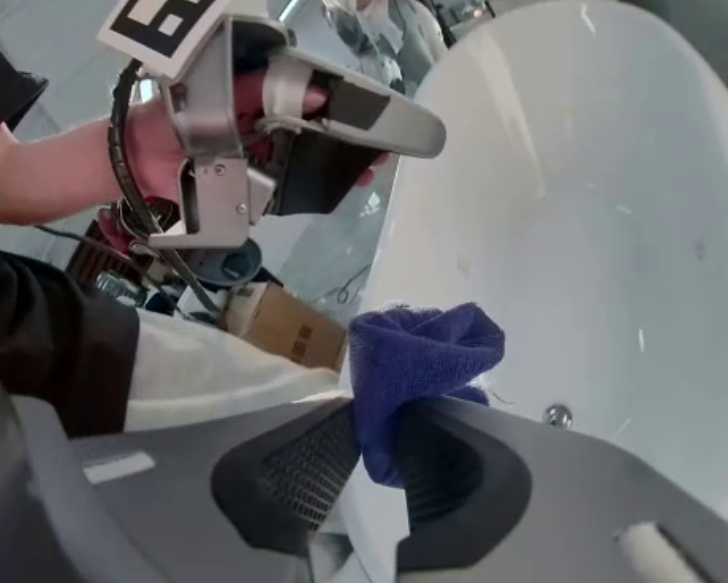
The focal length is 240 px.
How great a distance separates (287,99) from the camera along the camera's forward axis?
0.09 m

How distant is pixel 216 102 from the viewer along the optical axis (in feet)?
0.27

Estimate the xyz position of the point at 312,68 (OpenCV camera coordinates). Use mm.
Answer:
(-26, -105, 87)

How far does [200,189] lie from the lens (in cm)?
11.0

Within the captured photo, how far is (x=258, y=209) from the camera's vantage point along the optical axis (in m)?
0.12

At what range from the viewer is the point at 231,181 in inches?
4.38

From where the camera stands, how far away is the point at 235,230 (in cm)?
12.6

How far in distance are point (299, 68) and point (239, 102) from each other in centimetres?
3.5

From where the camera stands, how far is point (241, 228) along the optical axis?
0.414 ft

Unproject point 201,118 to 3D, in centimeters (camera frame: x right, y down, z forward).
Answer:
(-7.6, -7.7, 8.3)

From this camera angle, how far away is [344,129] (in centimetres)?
10.6

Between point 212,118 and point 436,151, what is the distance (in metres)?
0.12

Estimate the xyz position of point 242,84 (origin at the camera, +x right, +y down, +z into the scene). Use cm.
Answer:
(-6.3, -10.2, 9.0)

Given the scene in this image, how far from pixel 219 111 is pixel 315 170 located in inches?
2.76

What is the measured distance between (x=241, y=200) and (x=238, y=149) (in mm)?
27

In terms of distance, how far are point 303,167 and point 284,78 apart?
57 mm

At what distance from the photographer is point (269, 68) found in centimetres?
8.3
